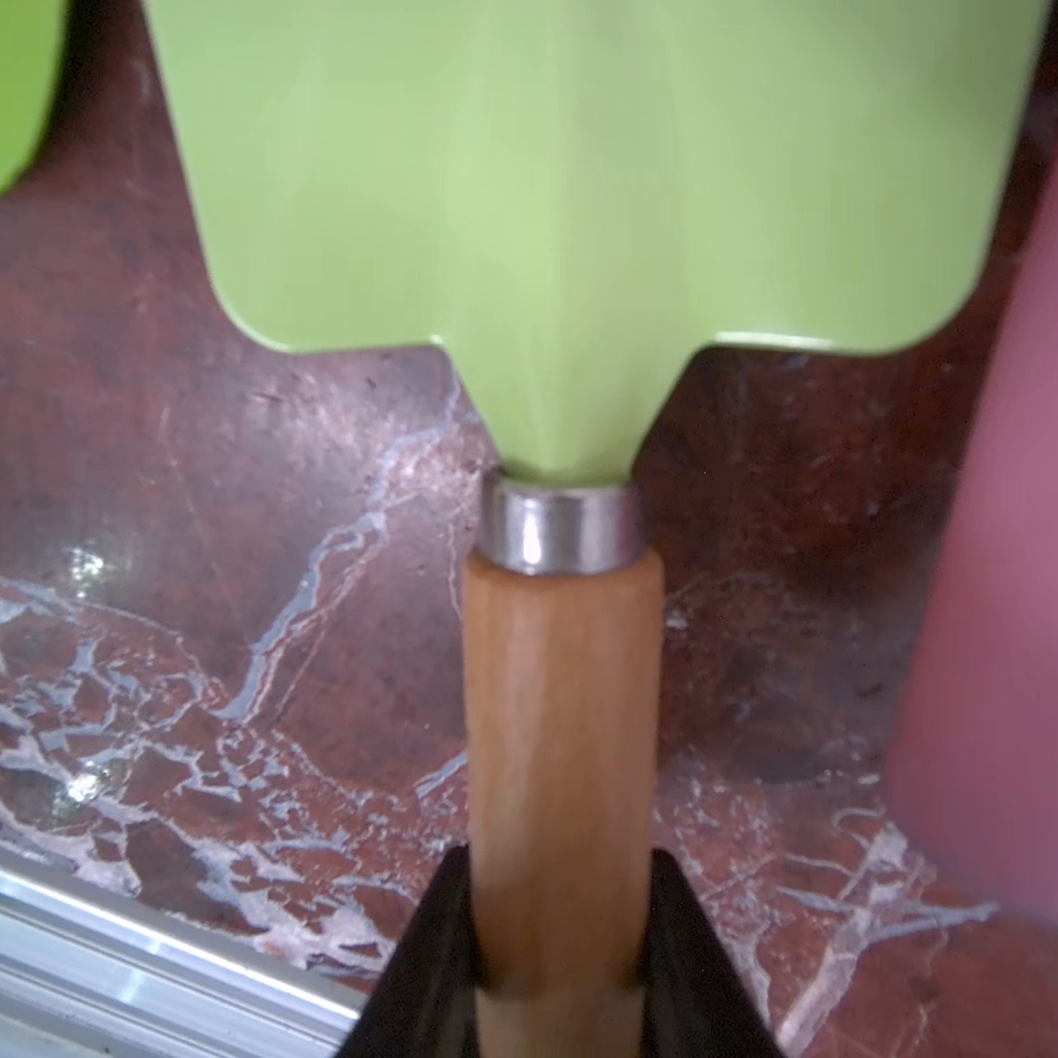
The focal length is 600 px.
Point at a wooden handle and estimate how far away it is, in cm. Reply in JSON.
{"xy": [559, 637], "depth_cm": 6.4}
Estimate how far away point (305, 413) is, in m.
0.090
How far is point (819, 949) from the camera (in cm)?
12.3
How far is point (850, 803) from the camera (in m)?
0.106
